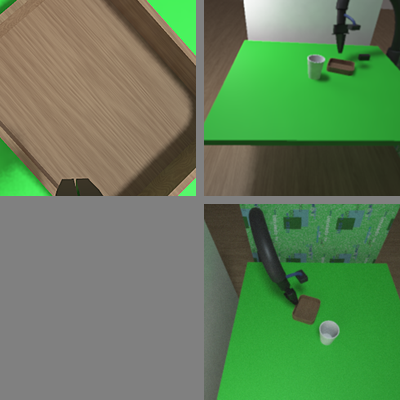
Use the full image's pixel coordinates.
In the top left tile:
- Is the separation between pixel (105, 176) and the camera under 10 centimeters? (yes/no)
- no
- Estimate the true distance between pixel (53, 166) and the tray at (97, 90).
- 5.6 centimeters
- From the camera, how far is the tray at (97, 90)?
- 20.8 centimeters
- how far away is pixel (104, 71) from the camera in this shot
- 21.0 centimeters
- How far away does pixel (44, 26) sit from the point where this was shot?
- 20.2 centimeters
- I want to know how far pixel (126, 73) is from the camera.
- 21.3 centimeters
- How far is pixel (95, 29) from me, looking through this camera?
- 21.0 centimeters
